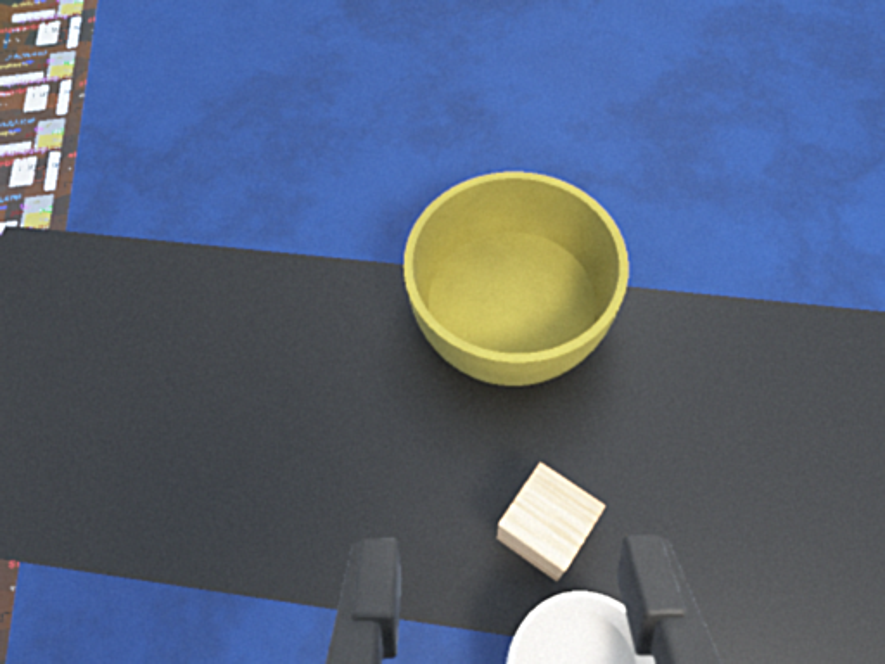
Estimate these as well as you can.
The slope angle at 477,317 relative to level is 0 degrees.
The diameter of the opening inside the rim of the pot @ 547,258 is 10.8 cm.
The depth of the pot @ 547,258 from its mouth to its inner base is 4.4 cm.
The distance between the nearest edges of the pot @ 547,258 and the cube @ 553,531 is 4.6 cm.
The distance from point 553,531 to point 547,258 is 16.7 cm.
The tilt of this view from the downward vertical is 27 degrees.
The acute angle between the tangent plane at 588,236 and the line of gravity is 6 degrees.
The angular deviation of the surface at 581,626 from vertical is 90 degrees.
